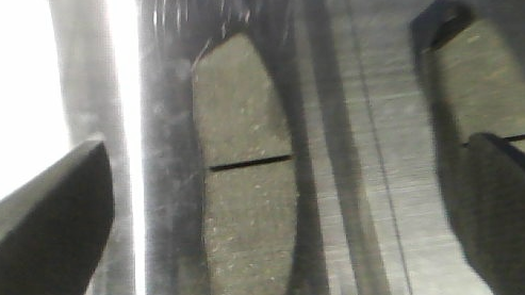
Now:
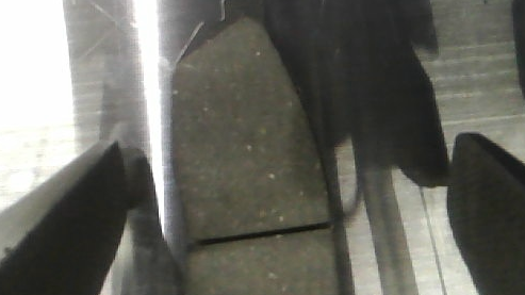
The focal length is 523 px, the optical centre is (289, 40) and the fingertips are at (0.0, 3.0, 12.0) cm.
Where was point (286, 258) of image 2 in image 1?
[266, 176]
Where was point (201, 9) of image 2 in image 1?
[210, 30]
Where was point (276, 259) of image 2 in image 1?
[260, 176]
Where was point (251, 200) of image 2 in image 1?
[244, 141]
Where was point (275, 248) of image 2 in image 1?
[259, 170]
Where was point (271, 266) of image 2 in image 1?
[256, 181]
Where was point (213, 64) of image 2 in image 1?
[219, 62]
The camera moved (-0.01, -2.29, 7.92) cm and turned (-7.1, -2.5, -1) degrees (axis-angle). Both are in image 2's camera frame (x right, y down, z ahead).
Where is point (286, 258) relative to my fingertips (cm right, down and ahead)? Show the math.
In image 1: (266, 176)
Lens distortion: small
Corrected for the turn = (266, 176) rotated by (7.1, 2.5, 1) degrees = (287, 108)
Disparity in y = 108 - 258 = -150 px
Pixels from centre = 108 - 40 = 68 px
Depth = (focal length * move down - pixels from centre * move ahead) / disparity = (523 * (-2.29) - 68 * 7.92) / (-150) = (-1197.67 - 538.56) / (-150) = -1736.23 / (-150) = 11.6 cm
Right of the camera = (x - centre x) * depth / focal length = (286 - 289) * 11.6 / 523 = -0.1 cm
Down from the camera = (y - centre y) * depth / focal length = (258 - 40) * 11.6 / 523 = 4.8 cm
Offset = (right, down, depth) - fingertips = (-0.1, 4.8, 11.6) - (0.0, 3.0, 12.0) = (-0.1, 1.8, -0.4) cm
Between the fingers? maybe
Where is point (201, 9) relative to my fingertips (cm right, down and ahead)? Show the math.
In image 1: (210, 30)
Lens distortion: small
Corrected for the turn = (210, 30) rotated by (7.1, 2.5, 1) degrees = (233, -36)
Disparity in y = -36 - 9 = -45 px
Pixels from centre = -36 - 40 = -76 px
Depth = (focal length * move down - pixels from centre * move ahead) / disparity = (523 * (-2.29) - (-76) * 7.92) / (-45) = (-1197.67 - (-601.92)) / (-45) = -595.75 / (-45) = 13.2 cm
Right of the camera = (x - centre x) * depth / focal length = (201 - 289) * 13.2 / 523 = -2.2 cm
Down from the camera = (y - centre y) * depth / focal length = (9 - 40) * 13.2 / 523 = -0.8 cm
Offset = (right, down, depth) - fingertips = (-2.2, -0.8, 13.2) - (0.0, 3.0, 12.0) = (-2.2, -3.8, 1.2) cm
Between the fingers? no
